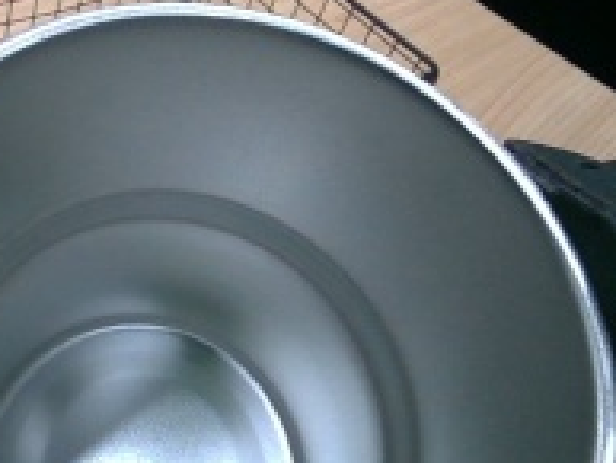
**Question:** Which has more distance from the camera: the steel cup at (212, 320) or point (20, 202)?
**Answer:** steel cup at (212, 320)

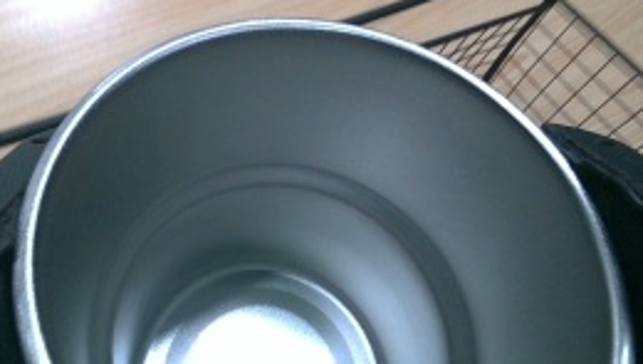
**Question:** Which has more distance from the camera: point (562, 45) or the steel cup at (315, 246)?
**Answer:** point (562, 45)

